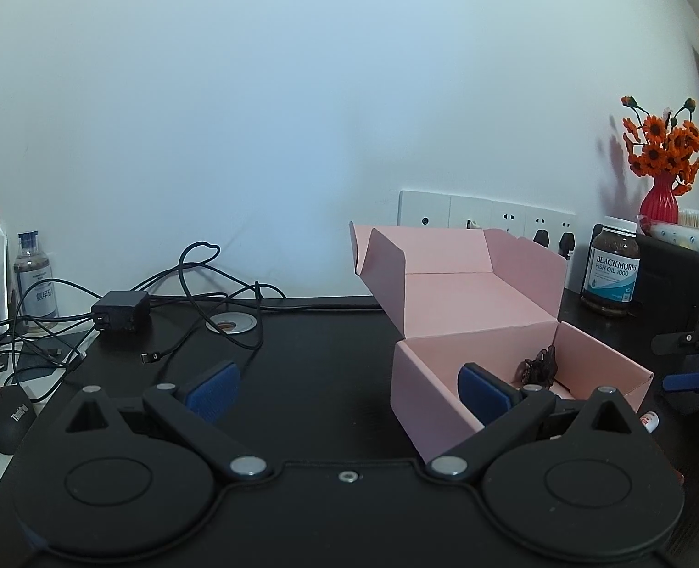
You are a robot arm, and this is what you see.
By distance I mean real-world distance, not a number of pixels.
Question: dist the point at (411, 115) to the point at (153, 348)?
Answer: 46.3 cm

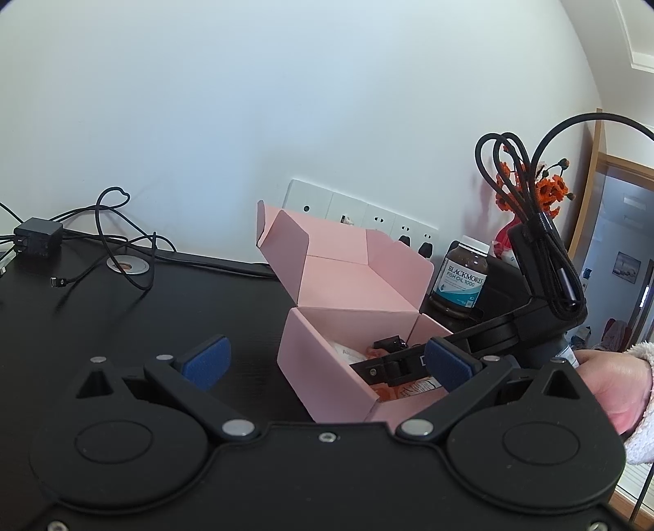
Question: dist the point at (401, 97) to the point at (282, 353)?
Answer: 56.2 cm

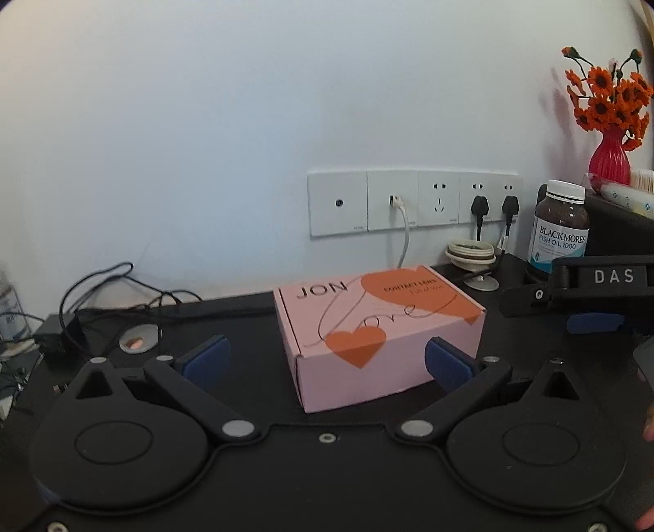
Question: dist the point at (198, 105) to the point at (365, 366)?
Answer: 36.5 cm

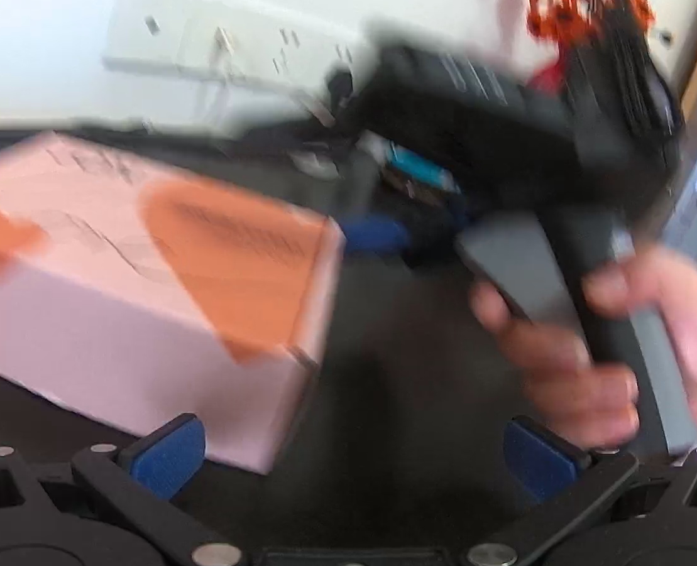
Question: dist the point at (140, 119) to the point at (418, 5)?
Answer: 41.9 cm

